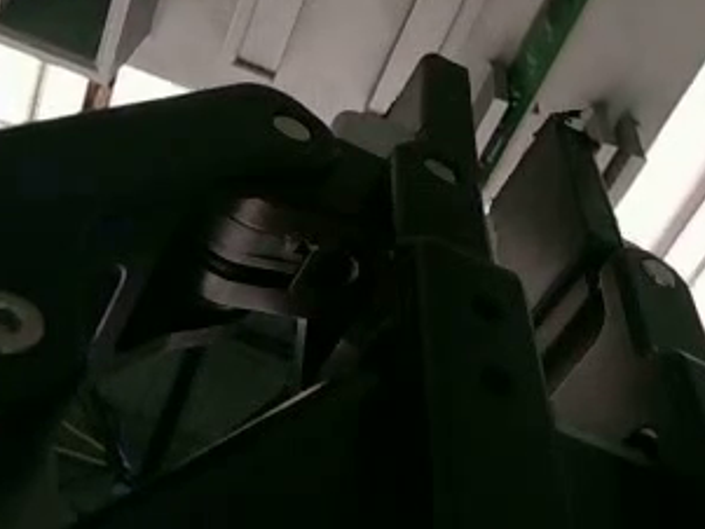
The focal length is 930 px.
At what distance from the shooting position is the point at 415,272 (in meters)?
0.090

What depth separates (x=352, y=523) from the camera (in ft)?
0.239

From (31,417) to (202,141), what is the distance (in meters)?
0.040

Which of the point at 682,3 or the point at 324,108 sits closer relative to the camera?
the point at 682,3

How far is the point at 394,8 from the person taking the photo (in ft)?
0.897

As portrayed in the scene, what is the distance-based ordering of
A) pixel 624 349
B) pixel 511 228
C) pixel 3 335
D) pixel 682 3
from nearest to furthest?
pixel 3 335, pixel 624 349, pixel 511 228, pixel 682 3

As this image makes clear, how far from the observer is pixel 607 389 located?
4.24 inches

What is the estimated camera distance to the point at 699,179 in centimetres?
30.7

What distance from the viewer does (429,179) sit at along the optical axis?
4.49 inches

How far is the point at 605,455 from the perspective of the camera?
0.290 feet

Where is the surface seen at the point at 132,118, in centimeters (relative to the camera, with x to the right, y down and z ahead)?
(-2.3, -1.6, 10.0)

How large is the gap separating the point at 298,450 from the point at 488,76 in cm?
22.3

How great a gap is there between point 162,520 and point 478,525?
0.88 inches

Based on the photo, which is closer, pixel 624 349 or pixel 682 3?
pixel 624 349

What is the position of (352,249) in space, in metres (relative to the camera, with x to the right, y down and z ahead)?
(0.000, -0.002, 0.111)

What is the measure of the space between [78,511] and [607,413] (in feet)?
0.195

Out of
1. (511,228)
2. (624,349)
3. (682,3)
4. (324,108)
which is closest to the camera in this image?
(624,349)

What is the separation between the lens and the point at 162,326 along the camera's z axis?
103mm

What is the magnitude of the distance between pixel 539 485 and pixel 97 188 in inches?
1.90

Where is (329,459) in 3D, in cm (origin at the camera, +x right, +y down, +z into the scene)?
(-0.2, 1.6, 7.7)

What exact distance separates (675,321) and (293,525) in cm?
6.2

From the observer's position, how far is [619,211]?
0.317m

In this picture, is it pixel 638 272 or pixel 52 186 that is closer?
pixel 52 186
